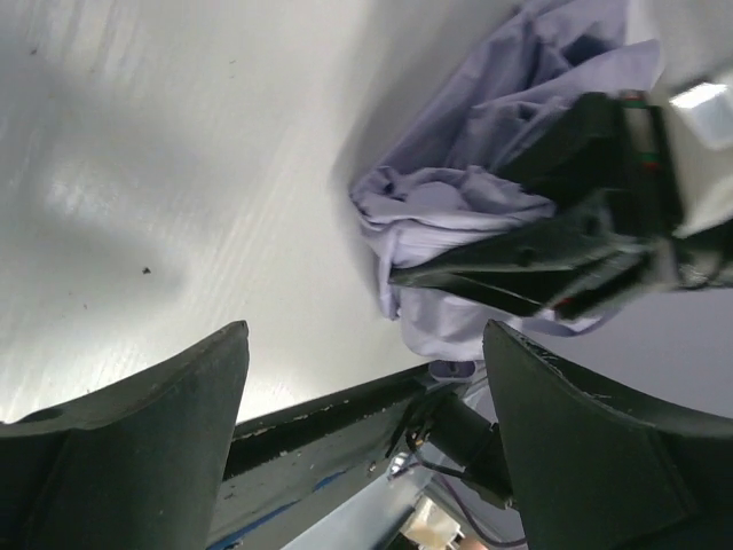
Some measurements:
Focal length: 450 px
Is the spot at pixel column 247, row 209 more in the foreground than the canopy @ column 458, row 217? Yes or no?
Yes.
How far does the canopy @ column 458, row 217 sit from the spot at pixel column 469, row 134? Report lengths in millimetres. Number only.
78
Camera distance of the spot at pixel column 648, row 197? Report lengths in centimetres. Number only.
15.4
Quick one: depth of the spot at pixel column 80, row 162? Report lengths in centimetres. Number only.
11.0
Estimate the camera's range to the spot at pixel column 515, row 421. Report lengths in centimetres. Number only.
11.4
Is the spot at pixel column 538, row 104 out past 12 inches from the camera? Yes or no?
No.
